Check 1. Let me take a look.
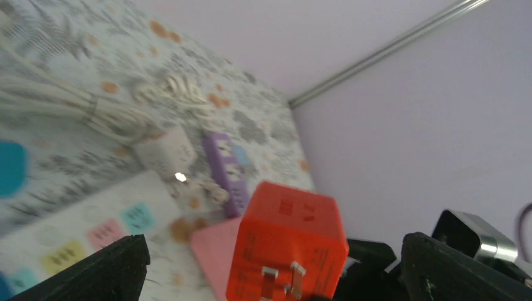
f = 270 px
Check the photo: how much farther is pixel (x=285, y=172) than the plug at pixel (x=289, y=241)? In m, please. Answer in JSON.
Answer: {"result_m": 0.591}
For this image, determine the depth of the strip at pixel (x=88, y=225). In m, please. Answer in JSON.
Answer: {"result_m": 0.285}
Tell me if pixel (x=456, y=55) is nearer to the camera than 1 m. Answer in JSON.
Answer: {"result": true}
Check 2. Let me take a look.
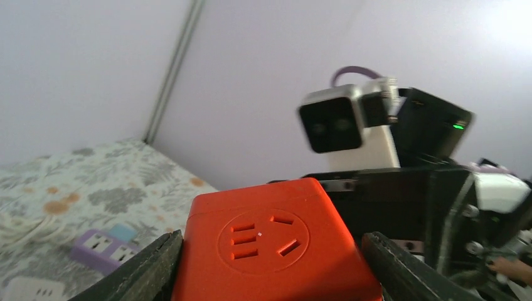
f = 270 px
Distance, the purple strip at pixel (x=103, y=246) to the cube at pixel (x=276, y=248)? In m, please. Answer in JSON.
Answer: {"result_m": 0.488}
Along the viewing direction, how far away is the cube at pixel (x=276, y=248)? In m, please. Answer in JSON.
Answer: {"result_m": 0.092}
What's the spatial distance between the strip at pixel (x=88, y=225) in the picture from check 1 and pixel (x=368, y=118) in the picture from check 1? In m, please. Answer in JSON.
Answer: {"result_m": 0.759}
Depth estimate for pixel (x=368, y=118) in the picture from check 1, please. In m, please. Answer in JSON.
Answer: {"result_m": 0.829}
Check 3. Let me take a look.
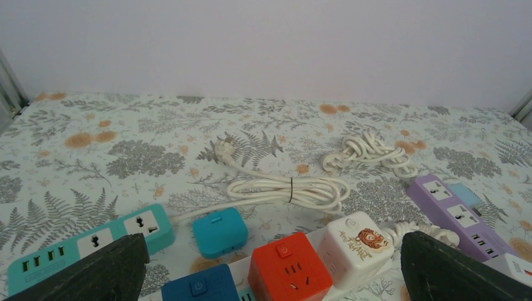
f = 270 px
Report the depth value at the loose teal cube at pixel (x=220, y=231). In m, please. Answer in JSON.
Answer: {"result_m": 0.349}
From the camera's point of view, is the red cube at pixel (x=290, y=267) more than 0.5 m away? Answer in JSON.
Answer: {"result": false}
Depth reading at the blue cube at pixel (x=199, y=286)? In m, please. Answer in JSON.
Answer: {"result_m": 0.227}
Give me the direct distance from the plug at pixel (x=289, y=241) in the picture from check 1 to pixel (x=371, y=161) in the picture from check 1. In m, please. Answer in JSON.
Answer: {"result_m": 0.717}
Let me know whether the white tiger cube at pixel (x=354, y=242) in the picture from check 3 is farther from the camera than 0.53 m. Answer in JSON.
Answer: {"result": false}
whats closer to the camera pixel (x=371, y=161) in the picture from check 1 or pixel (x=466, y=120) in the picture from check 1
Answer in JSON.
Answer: {"result": "pixel (x=466, y=120) in the picture from check 1"}
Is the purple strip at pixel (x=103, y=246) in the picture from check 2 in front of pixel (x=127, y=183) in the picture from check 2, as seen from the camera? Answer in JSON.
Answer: {"result": true}
